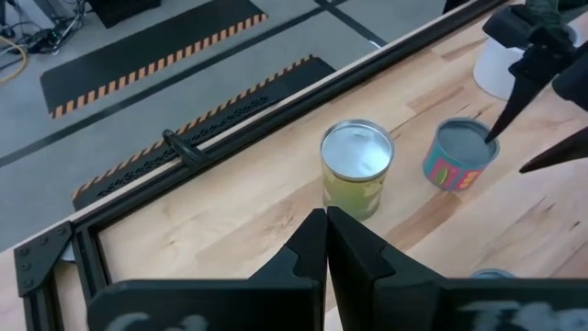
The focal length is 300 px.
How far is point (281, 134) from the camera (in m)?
0.42
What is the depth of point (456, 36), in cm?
49.9
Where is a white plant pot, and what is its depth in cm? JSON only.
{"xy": [492, 77], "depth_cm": 41.0}
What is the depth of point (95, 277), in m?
0.31
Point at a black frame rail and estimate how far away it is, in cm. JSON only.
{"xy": [38, 254], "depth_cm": 32.7}
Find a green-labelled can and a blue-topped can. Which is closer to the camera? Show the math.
Green-labelled can: pixel (356, 143), depth ≈ 28.0 cm
Blue-topped can: pixel (460, 155), depth ≈ 31.9 cm
Comparison: 28.0 < 31.9
Closer: green-labelled can
